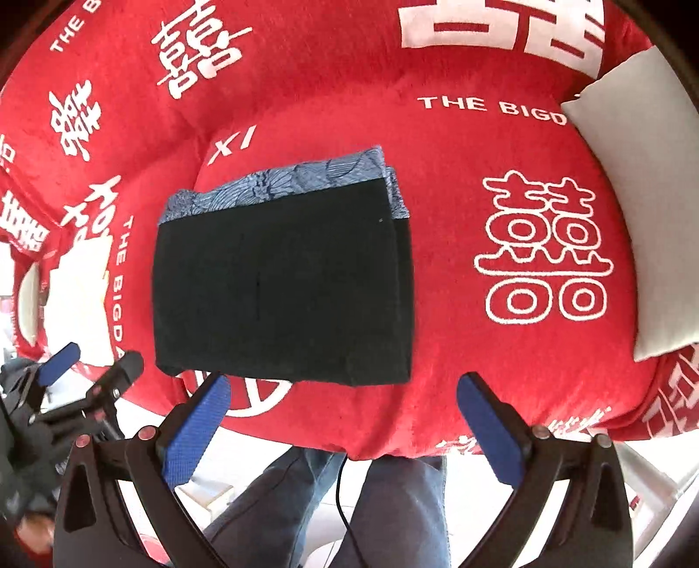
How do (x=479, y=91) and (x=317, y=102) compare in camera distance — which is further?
(x=317, y=102)

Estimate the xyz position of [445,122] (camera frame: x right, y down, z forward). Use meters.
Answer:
(0.132, -0.223, 0.274)

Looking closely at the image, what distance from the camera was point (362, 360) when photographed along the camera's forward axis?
20.3 centimetres

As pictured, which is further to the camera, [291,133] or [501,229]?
[291,133]

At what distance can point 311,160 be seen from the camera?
12.37 inches

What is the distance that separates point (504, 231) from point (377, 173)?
6.11 inches

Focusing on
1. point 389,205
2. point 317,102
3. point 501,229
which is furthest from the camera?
point 317,102

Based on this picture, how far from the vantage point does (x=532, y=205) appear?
23.6 centimetres

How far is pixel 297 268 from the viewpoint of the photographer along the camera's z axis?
219mm

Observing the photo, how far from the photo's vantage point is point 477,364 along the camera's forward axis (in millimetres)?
241

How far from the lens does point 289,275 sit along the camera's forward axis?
22.1 centimetres

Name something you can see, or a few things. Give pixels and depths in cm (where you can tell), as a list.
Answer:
- grey pillow [646, 184]
- red cushion [437, 144]: 27.3 cm

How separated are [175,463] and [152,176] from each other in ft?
1.946

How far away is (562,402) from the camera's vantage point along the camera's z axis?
21.7 centimetres

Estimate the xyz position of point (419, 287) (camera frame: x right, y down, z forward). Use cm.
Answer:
(7.6, -0.9, 26.0)

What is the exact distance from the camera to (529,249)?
0.767 feet

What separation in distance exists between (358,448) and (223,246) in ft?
0.913

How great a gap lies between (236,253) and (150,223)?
0.335 m
